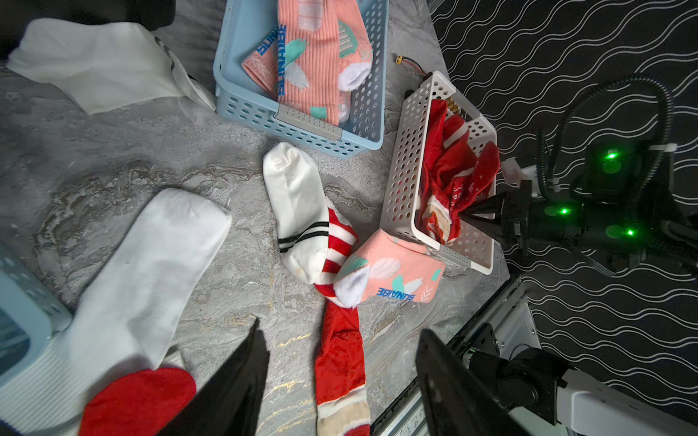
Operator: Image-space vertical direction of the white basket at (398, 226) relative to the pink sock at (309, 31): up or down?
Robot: down
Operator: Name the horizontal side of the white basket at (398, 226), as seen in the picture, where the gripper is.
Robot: left
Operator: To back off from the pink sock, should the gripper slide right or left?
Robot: right
